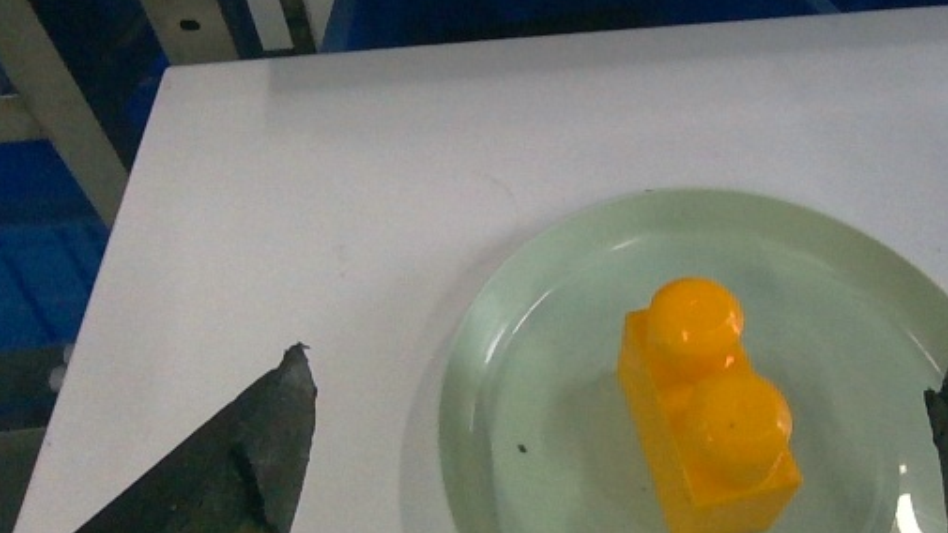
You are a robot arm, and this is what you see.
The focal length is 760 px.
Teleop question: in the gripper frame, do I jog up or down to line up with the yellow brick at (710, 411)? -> down
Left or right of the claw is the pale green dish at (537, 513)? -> left
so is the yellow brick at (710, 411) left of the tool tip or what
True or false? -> false
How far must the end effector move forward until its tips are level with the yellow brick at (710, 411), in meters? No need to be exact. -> 0.07
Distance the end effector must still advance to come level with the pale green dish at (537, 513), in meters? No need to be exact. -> 0.08
